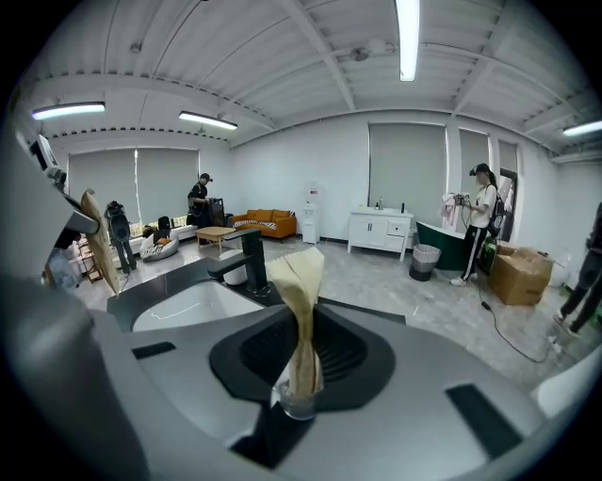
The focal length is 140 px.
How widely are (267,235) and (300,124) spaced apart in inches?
108.69

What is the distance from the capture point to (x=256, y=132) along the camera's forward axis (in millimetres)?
3190

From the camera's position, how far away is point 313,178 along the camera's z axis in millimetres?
2998

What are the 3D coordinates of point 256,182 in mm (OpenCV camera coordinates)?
(-1268, -1659, 3786)

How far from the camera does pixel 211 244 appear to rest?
3103 millimetres

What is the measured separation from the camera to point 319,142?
2.705 meters

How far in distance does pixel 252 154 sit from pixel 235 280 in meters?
4.269

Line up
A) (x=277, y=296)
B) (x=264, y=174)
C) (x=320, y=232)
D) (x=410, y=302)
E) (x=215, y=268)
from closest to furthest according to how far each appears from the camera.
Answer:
(x=215, y=268), (x=277, y=296), (x=410, y=302), (x=320, y=232), (x=264, y=174)

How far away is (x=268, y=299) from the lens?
1.249 ft

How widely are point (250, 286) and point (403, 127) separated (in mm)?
3429

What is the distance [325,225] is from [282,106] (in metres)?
2.727

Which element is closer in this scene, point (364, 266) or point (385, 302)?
point (385, 302)

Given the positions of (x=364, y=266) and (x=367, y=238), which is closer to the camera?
(x=364, y=266)

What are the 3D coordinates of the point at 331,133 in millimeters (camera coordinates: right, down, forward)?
(625, -2277, 2537)

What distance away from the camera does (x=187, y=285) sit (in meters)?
0.415

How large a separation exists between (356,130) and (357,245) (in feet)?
7.540

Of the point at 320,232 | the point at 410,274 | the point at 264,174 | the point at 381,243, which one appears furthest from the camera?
the point at 264,174

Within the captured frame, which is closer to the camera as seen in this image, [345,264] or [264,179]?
[345,264]

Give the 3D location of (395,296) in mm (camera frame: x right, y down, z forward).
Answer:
(1026, 626, 1325)

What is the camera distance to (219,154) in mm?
3719

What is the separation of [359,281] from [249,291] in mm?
1588

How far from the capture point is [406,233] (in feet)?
6.383

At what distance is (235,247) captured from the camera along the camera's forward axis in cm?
290.4
